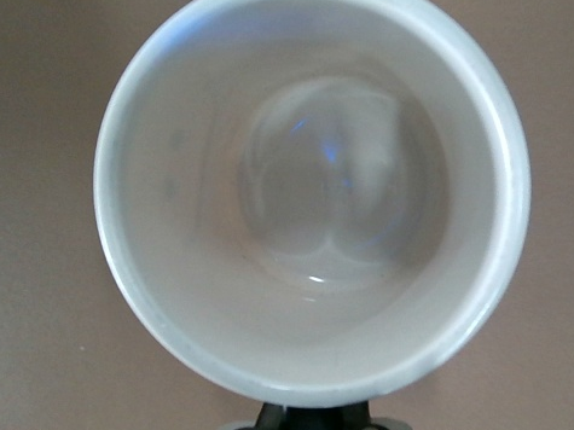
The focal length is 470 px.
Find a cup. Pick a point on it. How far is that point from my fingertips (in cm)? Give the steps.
Where the fingertips would meet: at (320, 398), depth ≈ 16.4 cm
Cup: at (312, 182), depth ≈ 18.4 cm
Forward = object depth − fingertip depth = 18.4 − 16.4 = 2.0 cm
Right of the fingertips ≈ -0.4 cm
Down from the fingertips ≈ -7.7 cm
Straight-line distance = √(forward² + right² + down²) = √(2.0² + (-0.4)² + (-7.7)²) = 8.0 cm
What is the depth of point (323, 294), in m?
0.181
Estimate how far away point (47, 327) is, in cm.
19.9
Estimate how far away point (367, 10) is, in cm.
10.3
